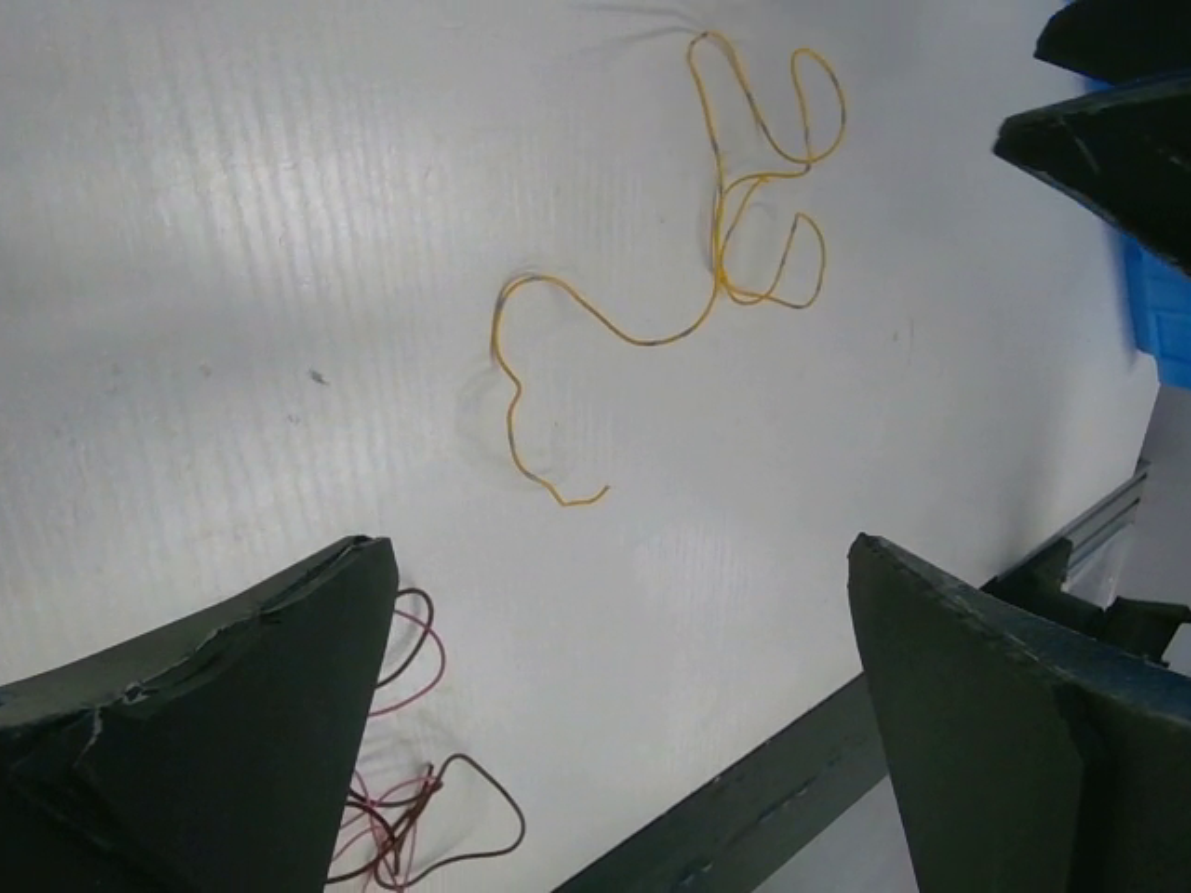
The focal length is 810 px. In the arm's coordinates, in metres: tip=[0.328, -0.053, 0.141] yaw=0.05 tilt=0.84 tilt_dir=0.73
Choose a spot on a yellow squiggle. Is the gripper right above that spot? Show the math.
Yellow squiggle: at (750, 181)
Where the gripper would land: (331, 388)
Error right in the image ≈ 0.178 m
Error up in the image ≈ 0.050 m
Image right, in the arm's axes = (cos(yaw), sin(yaw)) = (cos(0.05), sin(0.05)) = (0.999, 0.050)
Image up, in the arm's axes = (-sin(yaw), cos(yaw)) = (-0.050, 0.999)
Move = error right × image right + error up × image up = 0.178 × (0.999, 0.050) + 0.050 × (-0.050, 0.999) = (0.175, 0.059) m
New position = tip + move = (0.328, -0.053) + (0.175, 0.059) = (0.503, 0.006) m
Length of the move = √(0.175² + 0.059²) = 0.185 m
Lined up (within 0.02 m)? 0.185 ≥ 0.02, so no
